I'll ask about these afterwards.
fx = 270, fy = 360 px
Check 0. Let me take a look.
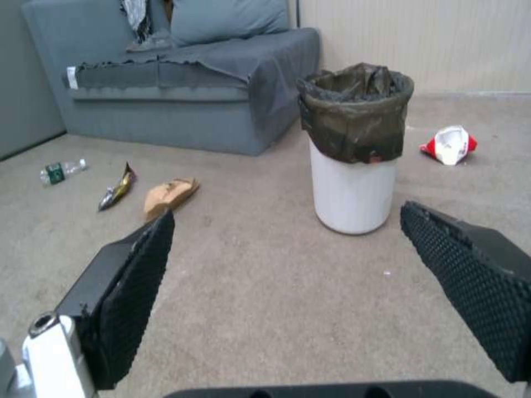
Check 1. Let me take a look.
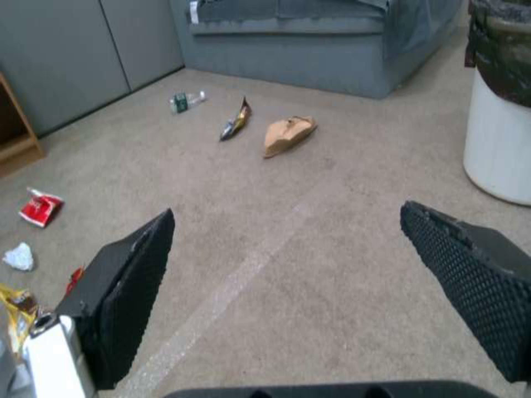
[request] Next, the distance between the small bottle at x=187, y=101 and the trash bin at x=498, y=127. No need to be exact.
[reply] The direct distance between the small bottle at x=187, y=101 and the trash bin at x=498, y=127 works out to 1.11 metres.
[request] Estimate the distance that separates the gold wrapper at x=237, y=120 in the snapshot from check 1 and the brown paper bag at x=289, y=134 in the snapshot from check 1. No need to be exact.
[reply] From the gold wrapper at x=237, y=120 in the snapshot from check 1 to the brown paper bag at x=289, y=134 in the snapshot from check 1 it is 0.23 metres.
